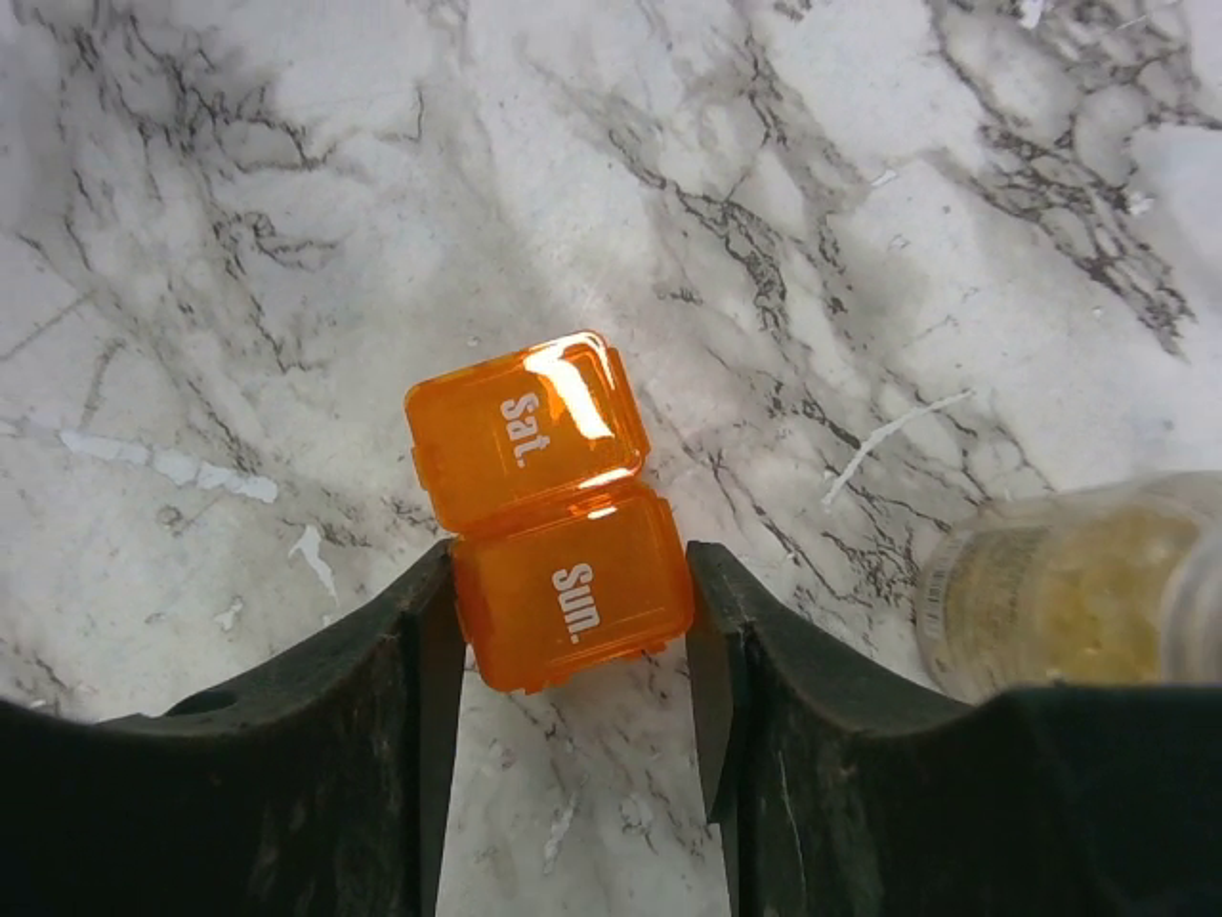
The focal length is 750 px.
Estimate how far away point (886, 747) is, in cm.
4.5
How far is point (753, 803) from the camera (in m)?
0.085
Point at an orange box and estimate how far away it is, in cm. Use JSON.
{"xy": [537, 425], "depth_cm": 13.2}
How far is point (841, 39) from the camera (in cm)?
18.8
